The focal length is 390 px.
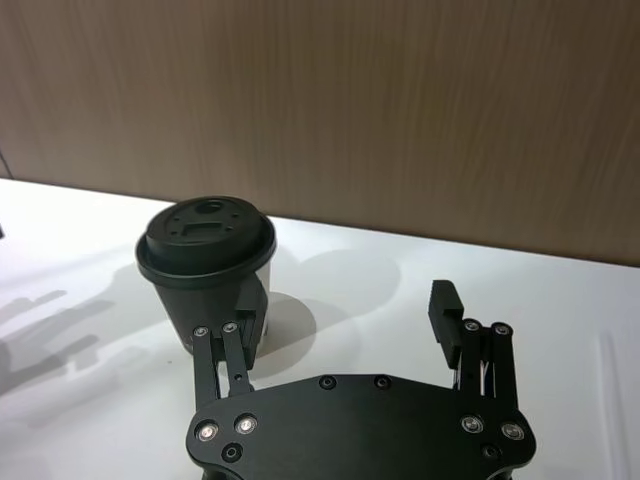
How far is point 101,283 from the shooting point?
37.4cm

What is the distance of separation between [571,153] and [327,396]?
13.60 inches

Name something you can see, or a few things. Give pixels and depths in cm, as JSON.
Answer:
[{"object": "straw", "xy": [605, 401], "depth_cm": 27.2}]

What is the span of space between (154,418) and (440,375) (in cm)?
20.3

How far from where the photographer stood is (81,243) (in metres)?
0.43

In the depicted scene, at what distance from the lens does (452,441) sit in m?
0.10

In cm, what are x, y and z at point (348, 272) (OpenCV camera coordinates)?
(2.6, 3.3, 38.8)

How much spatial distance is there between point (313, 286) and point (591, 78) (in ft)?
0.96

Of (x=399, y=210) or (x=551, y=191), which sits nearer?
(x=551, y=191)

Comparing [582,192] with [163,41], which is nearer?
[582,192]

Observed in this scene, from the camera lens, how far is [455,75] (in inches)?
13.61

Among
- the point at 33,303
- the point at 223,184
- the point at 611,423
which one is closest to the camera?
the point at 611,423

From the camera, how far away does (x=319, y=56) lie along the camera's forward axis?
1.215 ft

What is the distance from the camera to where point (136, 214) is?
0.48m

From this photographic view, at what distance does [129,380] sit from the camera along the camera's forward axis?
28.3cm

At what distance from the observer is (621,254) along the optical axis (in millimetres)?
379

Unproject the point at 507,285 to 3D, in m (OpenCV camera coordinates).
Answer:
(0.176, 0.044, 0.371)

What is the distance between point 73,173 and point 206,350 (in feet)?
1.68
